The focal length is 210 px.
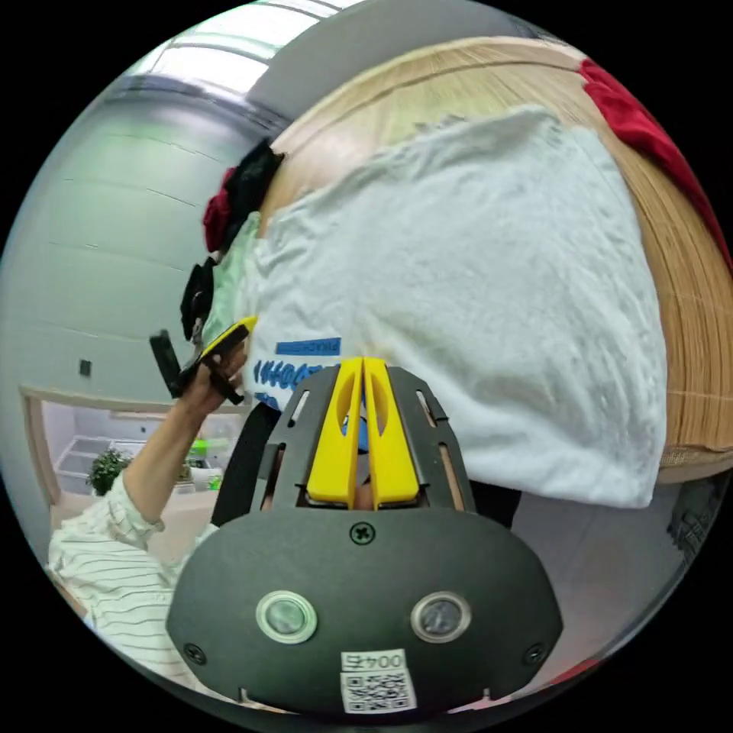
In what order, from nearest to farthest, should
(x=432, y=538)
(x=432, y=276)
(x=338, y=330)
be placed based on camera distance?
(x=432, y=538) → (x=432, y=276) → (x=338, y=330)

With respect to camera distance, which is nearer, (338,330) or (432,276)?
(432,276)

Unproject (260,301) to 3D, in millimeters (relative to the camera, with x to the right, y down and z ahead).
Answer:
(-248, -168, 458)

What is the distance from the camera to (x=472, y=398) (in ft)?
0.51

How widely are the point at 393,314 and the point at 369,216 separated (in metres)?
0.18

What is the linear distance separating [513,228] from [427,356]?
144 mm

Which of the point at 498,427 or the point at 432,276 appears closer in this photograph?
the point at 498,427

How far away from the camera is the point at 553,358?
0.11 meters

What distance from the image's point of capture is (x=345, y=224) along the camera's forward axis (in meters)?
0.30

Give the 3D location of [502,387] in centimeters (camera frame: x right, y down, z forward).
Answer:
(10.3, 1.1, 14.0)

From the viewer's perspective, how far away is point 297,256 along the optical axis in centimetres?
38.5

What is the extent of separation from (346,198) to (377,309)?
25.4 centimetres

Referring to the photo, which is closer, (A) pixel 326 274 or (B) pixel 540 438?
(B) pixel 540 438

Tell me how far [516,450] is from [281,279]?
1.562ft

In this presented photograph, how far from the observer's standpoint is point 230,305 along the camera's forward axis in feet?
2.27

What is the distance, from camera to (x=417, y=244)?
20.8 cm

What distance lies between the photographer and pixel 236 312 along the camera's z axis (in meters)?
0.55

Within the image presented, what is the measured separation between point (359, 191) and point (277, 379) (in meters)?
0.36

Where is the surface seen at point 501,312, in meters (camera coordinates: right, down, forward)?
(0.106, -0.046, 0.142)

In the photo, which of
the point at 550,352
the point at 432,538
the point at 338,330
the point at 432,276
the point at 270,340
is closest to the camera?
the point at 432,538

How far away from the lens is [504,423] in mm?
136

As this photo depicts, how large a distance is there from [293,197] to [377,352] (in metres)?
0.63

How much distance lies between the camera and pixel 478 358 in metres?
0.15
